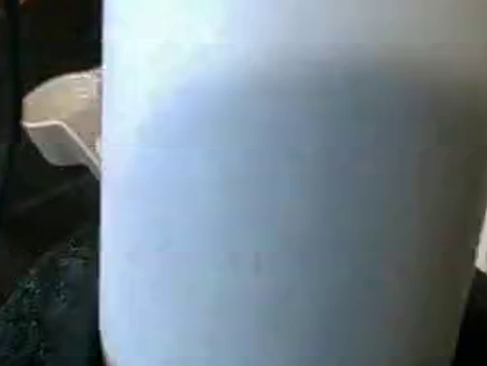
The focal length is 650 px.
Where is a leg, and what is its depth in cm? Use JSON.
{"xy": [311, 216], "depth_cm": 5.8}
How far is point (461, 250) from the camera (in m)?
0.065
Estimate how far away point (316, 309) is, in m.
0.061
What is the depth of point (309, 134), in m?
0.055
